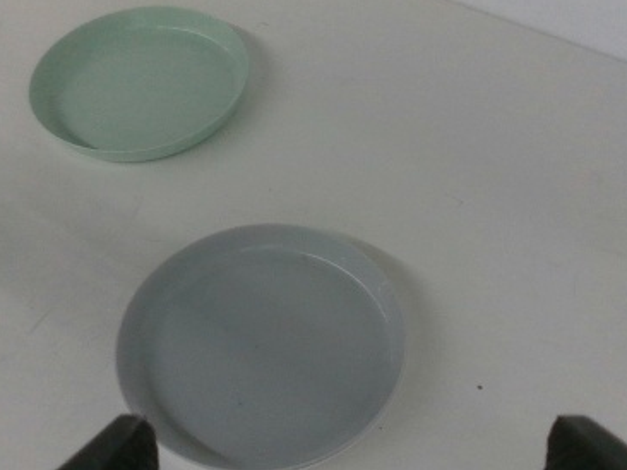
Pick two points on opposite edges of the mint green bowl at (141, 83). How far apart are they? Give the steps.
Actual size ≈ 18.8 cm
Edge pixels: (29, 84), (247, 84)
Apparent size = 247 − 29 = 218 px
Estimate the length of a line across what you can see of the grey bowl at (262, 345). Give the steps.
Actual size ≈ 18.2 cm
Edge pixels: (117, 349), (405, 349)
Apparent size = 405 − 117 = 288 px
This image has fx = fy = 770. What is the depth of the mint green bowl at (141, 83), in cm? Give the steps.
Distance from the camera = focal length × actual size ÷ apparent size = 770 × 18.8 ÷ 218 = 66.4 cm
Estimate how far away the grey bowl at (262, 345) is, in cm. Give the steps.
Distance from the camera = focal length × actual size ÷ apparent size = 770 × 18.2 ÷ 288 = 48.7 cm
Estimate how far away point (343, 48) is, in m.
0.680
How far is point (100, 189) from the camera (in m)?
0.605
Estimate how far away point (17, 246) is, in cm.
57.7
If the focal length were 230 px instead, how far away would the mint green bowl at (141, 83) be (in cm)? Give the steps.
Distance from the camera = focal length × actual size ÷ apparent size = 230 × 18.8 ÷ 218 = 19.8 cm
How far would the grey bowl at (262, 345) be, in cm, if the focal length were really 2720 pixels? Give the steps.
Distance from the camera = focal length × actual size ÷ apparent size = 2720 × 18.2 ÷ 288 = 171.9 cm
